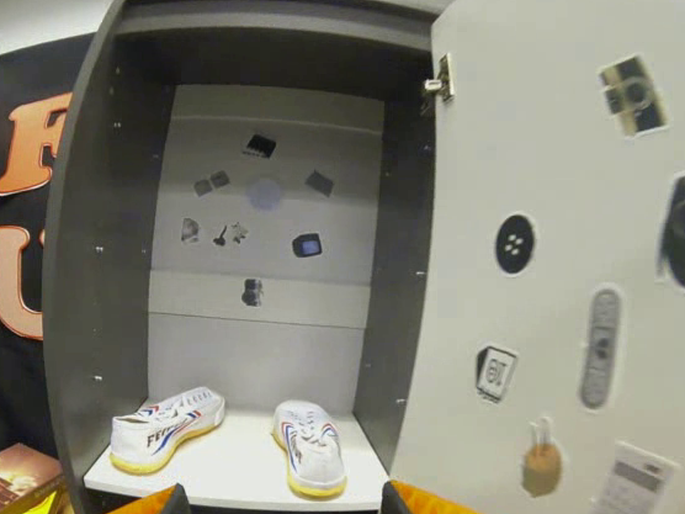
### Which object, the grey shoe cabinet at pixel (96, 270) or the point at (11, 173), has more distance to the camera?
The point at (11, 173)

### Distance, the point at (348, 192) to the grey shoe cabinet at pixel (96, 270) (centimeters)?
About 40.7cm

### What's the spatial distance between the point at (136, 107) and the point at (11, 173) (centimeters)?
About 57.6cm

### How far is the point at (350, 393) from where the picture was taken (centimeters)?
About 62.7cm

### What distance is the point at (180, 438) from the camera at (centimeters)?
About 39.7cm

